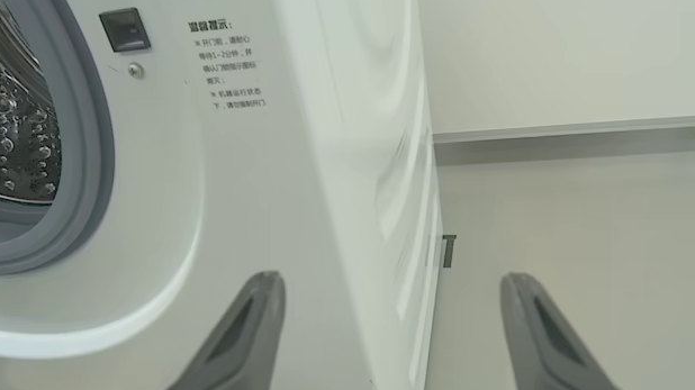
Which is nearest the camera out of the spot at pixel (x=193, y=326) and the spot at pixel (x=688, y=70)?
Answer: The spot at pixel (x=193, y=326).
